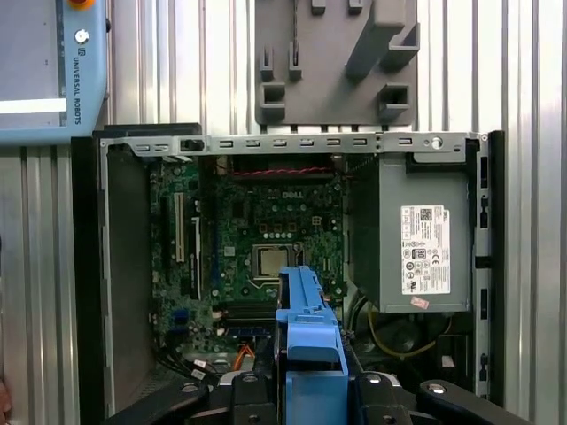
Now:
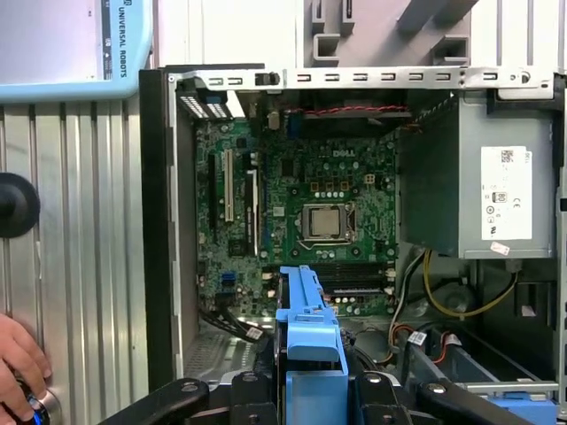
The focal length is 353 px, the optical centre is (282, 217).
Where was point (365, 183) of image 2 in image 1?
[313, 224]
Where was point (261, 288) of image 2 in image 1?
[212, 325]
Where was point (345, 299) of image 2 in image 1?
hidden
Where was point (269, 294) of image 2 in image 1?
[218, 332]
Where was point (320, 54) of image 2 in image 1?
[267, 101]
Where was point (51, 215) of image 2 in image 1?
[12, 253]
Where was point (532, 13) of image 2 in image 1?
[475, 59]
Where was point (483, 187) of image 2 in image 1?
[403, 244]
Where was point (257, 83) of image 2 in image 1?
[182, 149]
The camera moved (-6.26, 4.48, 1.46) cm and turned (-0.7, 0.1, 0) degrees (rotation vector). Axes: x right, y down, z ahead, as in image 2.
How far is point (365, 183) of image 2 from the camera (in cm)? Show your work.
In image 1: (313, 224)
Lens distortion: small
Corrected for the turn = (313, 224) rotated by (0.7, -0.1, 0) degrees = (312, 220)
Shift in x = 312 - 365 = -53 px
Pixels from centre = 312 - 282 = 30 px
Depth = (focal length * move right - pixels from centre * move ahead) / shift = (353 * (-6.26) - 30 * 1.46) / (-53) = (-2209.78 - 43.8) / (-53) = -2253.58 / (-53) = 42.5 cm
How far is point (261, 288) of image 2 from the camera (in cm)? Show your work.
In image 1: (212, 325)
Lens distortion: small
Corrected for the turn = (212, 325) rotated by (0.7, -0.1, 0) degrees = (212, 320)
Shift in x = 212 - 261 = -49 px
Pixels from centre = 212 - 282 = -70 px
Depth = (focal length * move right - pixels from centre * move ahead) / shift = (353 * (-6.26) - (-70) * 1.46) / (-49) = (-2209.78 - (-102.2)) / (-49) = -2107.58 / (-49) = 43.0 cm
